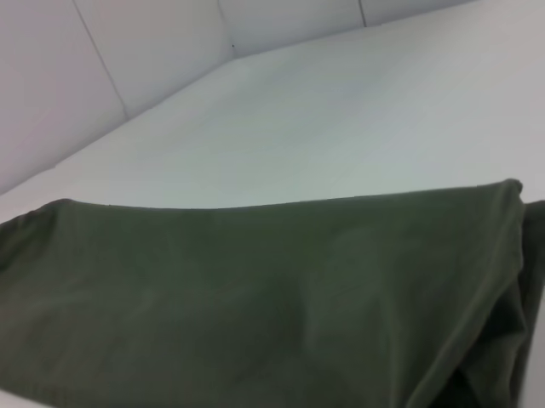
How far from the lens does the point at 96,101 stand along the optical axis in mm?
1028

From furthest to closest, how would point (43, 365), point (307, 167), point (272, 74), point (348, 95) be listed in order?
point (272, 74) > point (348, 95) > point (307, 167) > point (43, 365)

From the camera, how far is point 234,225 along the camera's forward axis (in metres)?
0.438

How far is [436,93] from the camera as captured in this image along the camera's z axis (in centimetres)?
61.0

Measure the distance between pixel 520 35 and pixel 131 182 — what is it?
56.7 centimetres

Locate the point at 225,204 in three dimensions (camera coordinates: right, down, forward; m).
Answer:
(-0.054, -0.002, 0.526)

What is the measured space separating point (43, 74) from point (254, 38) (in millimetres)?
511

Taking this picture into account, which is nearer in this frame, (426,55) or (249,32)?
(426,55)

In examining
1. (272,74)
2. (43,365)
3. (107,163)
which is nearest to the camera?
(43,365)

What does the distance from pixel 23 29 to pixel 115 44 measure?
0.187 m

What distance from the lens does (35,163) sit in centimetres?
94.2

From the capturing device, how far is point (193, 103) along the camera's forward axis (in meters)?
1.032

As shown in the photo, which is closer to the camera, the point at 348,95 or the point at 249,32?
the point at 348,95

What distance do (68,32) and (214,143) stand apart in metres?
0.438

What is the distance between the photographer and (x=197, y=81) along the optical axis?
122.3cm

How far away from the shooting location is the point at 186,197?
584mm

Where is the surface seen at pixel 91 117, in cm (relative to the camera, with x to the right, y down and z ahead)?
(-36.6, -17.4, 102.3)

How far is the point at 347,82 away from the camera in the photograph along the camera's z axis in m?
0.795

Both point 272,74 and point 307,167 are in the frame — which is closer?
point 307,167

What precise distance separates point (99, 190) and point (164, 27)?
0.561 metres

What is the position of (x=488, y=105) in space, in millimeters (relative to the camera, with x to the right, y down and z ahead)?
(213, -102, 526)

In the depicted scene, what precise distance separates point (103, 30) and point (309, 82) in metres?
0.449

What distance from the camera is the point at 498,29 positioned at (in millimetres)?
770
